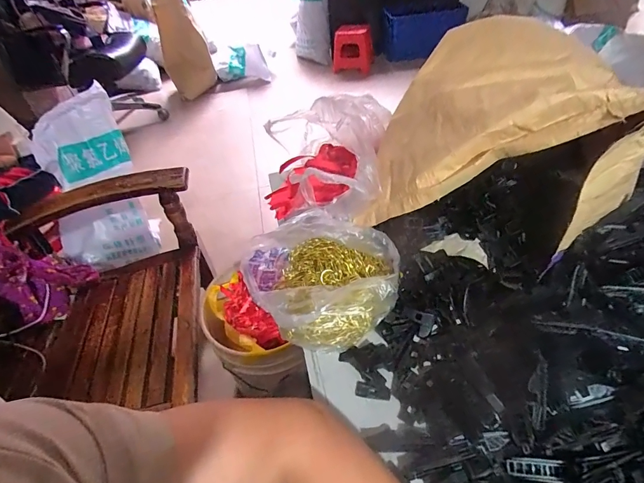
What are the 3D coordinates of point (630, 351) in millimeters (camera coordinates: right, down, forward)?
(327, 116, 391)

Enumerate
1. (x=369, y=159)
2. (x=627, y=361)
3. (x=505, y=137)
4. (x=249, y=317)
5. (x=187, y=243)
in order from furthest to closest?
(x=187, y=243)
(x=249, y=317)
(x=369, y=159)
(x=505, y=137)
(x=627, y=361)

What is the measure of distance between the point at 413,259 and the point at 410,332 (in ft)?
0.401

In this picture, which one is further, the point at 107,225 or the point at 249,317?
the point at 107,225

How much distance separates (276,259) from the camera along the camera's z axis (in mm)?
629

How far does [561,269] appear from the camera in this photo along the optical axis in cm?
47.4

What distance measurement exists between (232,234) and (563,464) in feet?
5.199

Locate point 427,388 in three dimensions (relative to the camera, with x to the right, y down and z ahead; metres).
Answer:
(0.132, 0.183, 0.461)

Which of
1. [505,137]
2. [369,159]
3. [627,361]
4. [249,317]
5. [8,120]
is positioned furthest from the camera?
[8,120]

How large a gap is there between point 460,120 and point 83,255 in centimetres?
135.2

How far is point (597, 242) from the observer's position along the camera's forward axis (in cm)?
46.8

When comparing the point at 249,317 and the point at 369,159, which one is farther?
the point at 249,317

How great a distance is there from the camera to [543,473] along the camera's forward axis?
1.195 feet

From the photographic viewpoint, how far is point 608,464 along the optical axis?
0.347 metres

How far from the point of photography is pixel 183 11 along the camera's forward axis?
2.329 m

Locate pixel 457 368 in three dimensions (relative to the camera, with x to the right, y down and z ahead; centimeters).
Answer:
(17.1, 16.0, 46.5)

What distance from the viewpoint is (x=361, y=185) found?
58.8 cm

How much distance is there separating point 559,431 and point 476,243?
0.880 feet

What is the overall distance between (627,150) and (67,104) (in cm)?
152.1

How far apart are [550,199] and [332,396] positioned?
0.406m

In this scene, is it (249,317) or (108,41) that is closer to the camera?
(249,317)

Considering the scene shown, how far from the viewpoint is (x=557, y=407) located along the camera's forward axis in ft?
1.290

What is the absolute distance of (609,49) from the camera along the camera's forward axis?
4.390 ft
